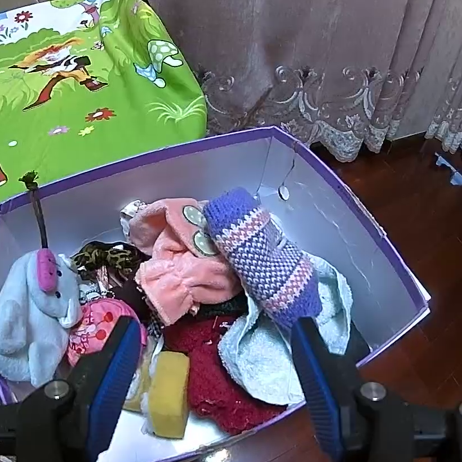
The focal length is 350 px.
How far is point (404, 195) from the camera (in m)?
1.240
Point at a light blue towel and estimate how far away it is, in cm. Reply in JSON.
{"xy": [268, 355], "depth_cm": 24.2}
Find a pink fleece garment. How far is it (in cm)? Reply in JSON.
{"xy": [178, 271], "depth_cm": 24.4}
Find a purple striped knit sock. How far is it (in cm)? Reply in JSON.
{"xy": [262, 260], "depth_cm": 23.4}
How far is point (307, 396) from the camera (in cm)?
9.2
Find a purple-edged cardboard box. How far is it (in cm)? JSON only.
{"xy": [381, 231], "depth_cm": 27.1}
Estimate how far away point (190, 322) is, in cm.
27.1
